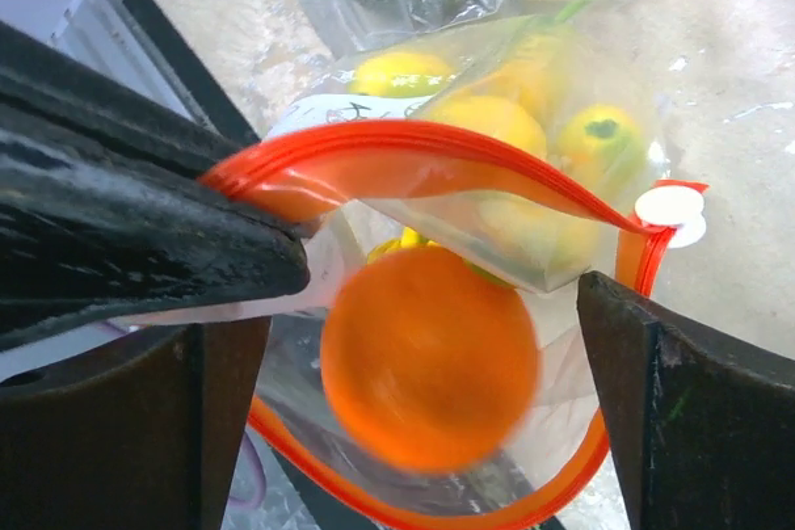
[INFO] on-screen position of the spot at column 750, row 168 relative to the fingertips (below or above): above
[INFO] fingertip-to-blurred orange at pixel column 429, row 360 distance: 22 millimetres
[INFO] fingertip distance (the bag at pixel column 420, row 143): 82 millimetres
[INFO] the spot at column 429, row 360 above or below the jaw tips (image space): below
